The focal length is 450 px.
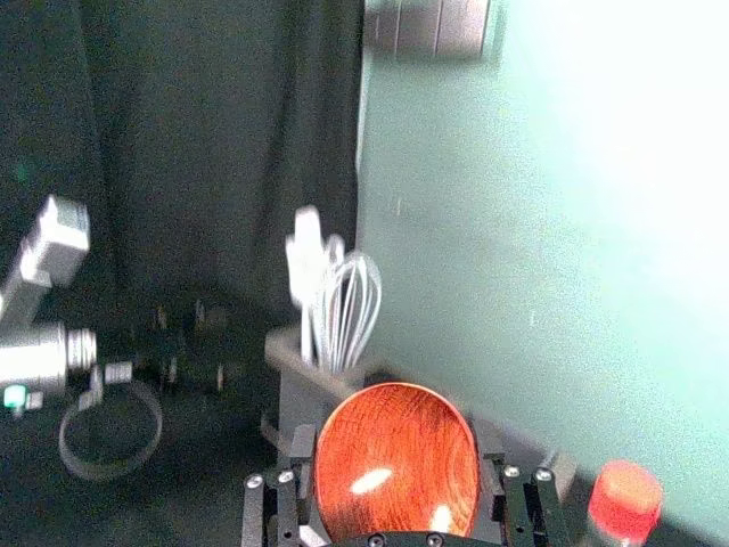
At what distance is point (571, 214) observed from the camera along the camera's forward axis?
0.722 meters

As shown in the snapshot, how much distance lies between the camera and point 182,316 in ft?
1.521

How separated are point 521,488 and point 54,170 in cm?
77.5

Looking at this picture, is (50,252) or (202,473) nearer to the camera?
(50,252)

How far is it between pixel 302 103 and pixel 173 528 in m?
0.746

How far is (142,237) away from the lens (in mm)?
805

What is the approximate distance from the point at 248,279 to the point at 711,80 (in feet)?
2.755

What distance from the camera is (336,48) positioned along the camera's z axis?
86.0cm

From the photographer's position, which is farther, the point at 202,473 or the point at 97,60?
the point at 97,60

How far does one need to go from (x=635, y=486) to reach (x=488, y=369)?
2.107 ft

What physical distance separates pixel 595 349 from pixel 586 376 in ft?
0.173

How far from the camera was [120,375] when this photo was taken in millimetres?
389

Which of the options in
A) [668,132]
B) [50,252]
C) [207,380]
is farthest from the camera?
[668,132]

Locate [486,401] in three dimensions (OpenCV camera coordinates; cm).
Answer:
(24.4, 25.2, 88.6)

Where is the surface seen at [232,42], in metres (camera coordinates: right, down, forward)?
(-0.228, -0.404, 0.776)

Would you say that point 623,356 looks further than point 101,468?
Yes

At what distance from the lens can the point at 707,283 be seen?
0.622m

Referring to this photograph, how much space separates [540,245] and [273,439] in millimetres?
565

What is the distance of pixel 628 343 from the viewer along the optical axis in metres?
0.703

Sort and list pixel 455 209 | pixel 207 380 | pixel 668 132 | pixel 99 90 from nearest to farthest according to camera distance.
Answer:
pixel 207 380 < pixel 668 132 < pixel 99 90 < pixel 455 209

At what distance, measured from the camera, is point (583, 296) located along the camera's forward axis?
732 millimetres

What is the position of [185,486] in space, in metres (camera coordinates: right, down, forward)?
(-0.165, 0.196, 0.412)

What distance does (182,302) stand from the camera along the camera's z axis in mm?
805
